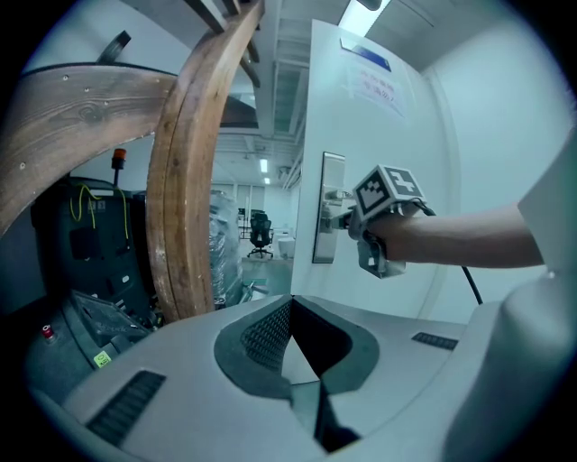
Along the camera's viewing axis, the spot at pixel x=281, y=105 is 1.5m out.
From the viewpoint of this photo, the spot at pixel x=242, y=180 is 3.3m away.
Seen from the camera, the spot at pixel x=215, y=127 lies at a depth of 0.4m.
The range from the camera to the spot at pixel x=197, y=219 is 0.4m.
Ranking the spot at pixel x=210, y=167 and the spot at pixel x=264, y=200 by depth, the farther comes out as the spot at pixel x=264, y=200.
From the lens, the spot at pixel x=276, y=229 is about 3.4m away.
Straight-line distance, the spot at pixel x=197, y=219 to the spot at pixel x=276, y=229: 3.1m.
